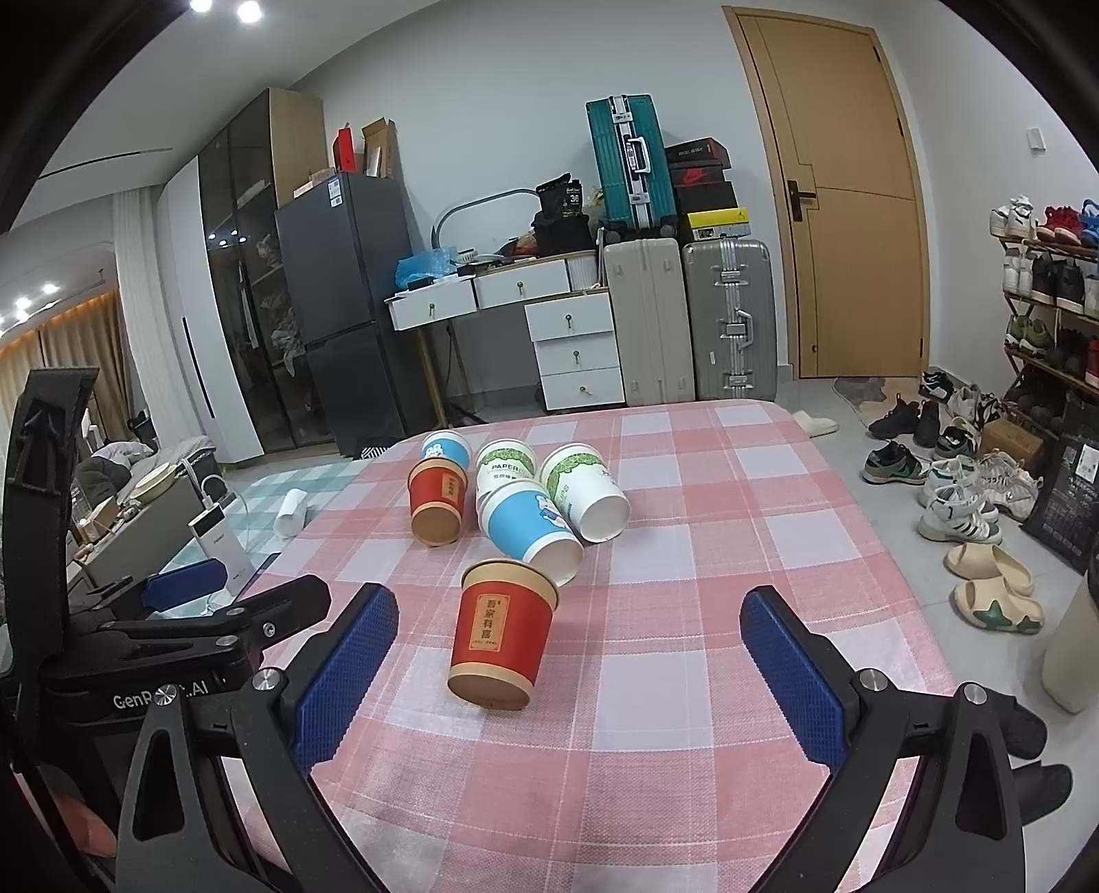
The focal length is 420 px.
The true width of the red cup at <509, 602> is 0.057 m.
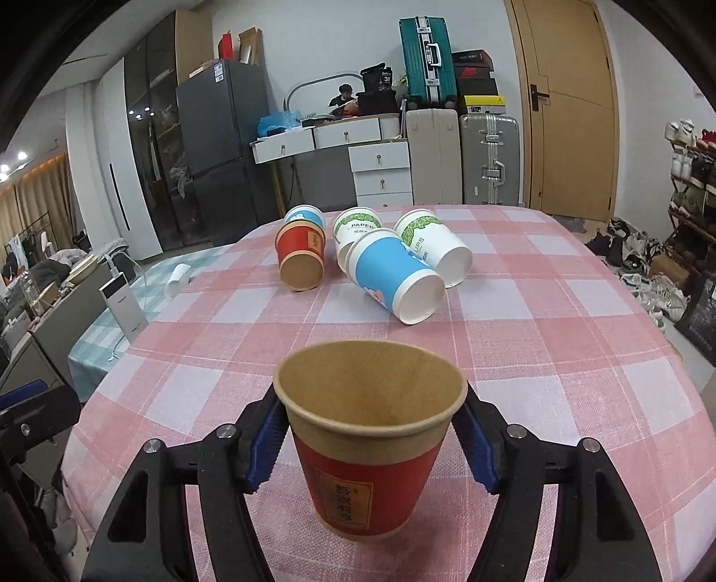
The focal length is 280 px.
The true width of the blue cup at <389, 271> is 0.054 m.
